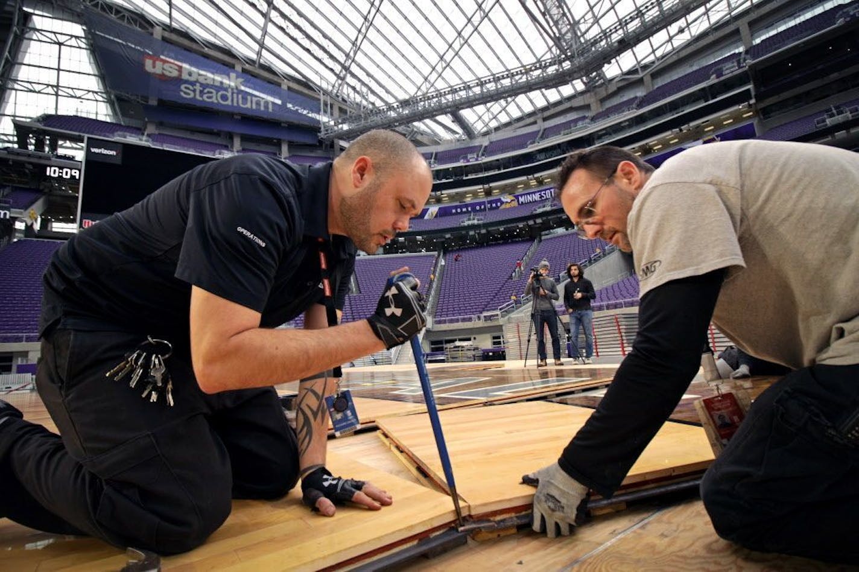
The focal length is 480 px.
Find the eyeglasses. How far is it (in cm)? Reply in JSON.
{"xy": [590, 209], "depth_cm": 100.7}
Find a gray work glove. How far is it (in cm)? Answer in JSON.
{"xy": [555, 500], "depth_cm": 78.8}
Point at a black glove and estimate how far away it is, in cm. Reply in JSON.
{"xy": [399, 312], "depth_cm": 86.1}
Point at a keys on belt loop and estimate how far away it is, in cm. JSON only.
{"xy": [148, 369], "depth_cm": 88.5}
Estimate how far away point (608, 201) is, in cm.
97.8
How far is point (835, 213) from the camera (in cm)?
68.9
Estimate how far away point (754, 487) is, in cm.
67.2
